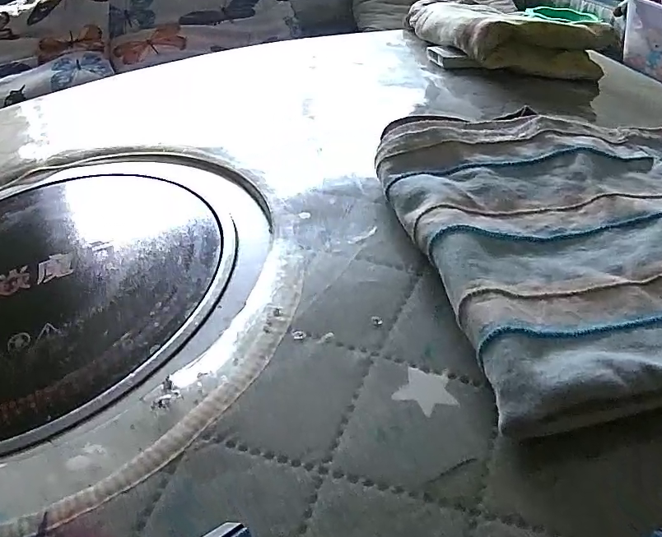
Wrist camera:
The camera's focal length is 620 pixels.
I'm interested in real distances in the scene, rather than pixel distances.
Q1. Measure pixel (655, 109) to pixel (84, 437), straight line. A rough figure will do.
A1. 0.53 meters

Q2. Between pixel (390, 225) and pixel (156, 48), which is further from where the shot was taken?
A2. pixel (156, 48)

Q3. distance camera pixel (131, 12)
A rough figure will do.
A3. 1.71 meters

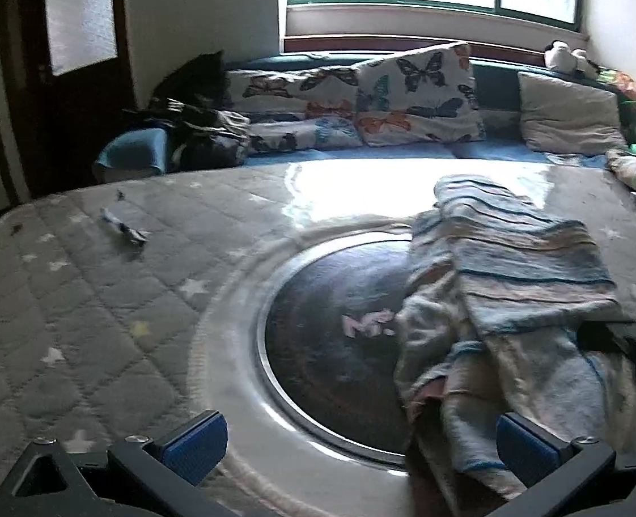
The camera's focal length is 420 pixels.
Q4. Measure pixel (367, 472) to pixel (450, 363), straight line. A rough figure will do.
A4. 0.08 meters

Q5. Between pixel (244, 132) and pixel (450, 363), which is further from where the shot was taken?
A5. pixel (244, 132)

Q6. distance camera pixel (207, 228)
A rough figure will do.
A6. 0.43 meters

